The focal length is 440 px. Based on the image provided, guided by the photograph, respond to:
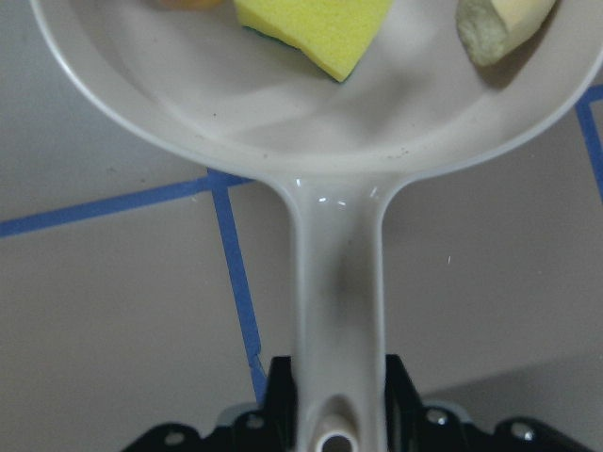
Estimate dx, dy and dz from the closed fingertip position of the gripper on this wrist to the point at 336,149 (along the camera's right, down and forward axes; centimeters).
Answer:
(0.5, -9.6, 5.5)

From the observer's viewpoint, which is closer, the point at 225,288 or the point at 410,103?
the point at 410,103

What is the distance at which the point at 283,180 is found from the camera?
0.543 ft

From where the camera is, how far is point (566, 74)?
0.185 meters

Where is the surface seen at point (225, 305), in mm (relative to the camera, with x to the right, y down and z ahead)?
(-47, 48, 268)

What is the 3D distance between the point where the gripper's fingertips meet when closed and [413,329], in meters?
0.122

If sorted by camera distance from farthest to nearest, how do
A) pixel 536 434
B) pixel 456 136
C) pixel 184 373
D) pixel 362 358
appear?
pixel 184 373, pixel 456 136, pixel 362 358, pixel 536 434

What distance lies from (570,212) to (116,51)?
277mm

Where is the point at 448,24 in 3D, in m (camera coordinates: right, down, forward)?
(0.072, -0.100, 0.214)

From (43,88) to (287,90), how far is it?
17.0 cm

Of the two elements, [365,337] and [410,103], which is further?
[410,103]

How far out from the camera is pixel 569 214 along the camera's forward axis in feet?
0.908

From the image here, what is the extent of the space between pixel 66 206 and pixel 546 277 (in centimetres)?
30.3

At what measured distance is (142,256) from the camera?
0.885ft

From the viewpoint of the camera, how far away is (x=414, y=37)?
0.712ft

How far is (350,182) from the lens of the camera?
0.167 m

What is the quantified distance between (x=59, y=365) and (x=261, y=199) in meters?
0.158

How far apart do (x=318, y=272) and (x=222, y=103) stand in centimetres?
11.0

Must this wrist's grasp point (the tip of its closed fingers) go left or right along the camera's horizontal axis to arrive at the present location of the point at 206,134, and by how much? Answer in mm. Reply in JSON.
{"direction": "left", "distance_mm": 59}

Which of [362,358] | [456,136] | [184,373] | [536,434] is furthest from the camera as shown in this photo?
[184,373]

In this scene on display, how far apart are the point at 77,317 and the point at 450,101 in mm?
245

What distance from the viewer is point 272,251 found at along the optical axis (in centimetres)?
27.1

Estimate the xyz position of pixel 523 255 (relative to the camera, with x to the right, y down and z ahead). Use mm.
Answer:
(138, 18, 274)

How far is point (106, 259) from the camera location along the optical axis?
26.9cm

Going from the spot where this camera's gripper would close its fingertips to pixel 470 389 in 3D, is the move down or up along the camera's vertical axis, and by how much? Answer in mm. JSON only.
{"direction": "down", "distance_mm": 41}

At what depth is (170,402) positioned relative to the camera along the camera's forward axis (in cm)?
26.1
